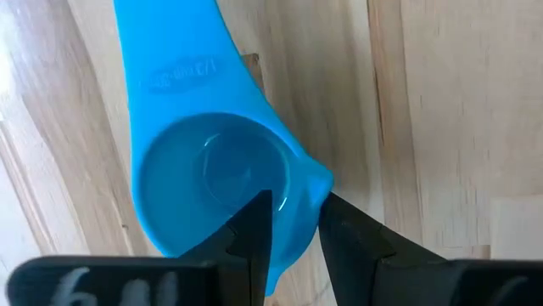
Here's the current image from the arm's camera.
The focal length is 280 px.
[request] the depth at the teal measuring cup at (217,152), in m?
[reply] about 0.125 m
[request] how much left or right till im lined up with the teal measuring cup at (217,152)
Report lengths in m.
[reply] left 0.035 m
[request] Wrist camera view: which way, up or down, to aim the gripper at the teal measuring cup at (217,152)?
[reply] up
